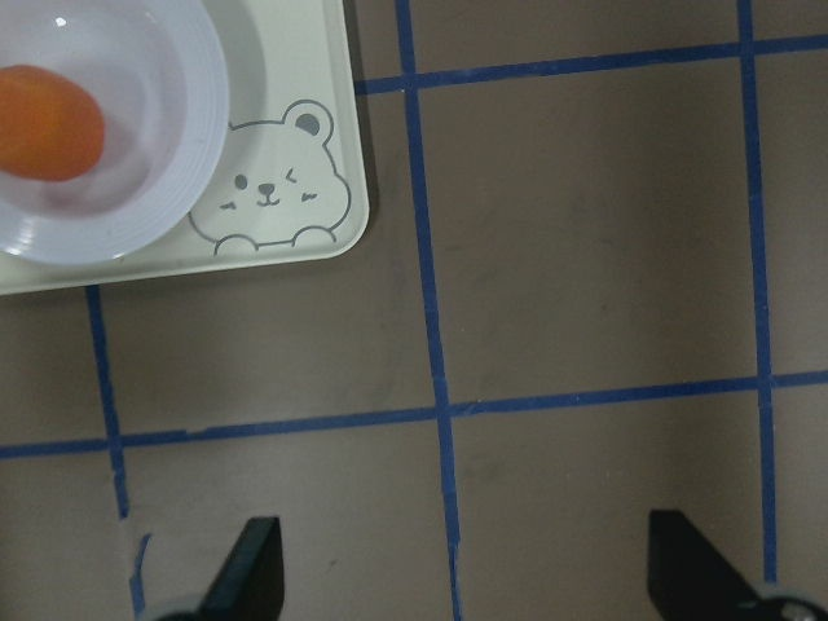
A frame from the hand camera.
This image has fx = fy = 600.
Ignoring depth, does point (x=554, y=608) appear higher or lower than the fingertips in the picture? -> lower
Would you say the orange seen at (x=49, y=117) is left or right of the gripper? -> left
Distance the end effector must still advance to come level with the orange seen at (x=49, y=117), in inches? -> roughly 8.8 in
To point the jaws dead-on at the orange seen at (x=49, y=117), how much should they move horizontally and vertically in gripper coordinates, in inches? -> left: 9.3 in, then up: 6.0 in
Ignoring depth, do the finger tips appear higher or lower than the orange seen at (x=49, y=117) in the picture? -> lower
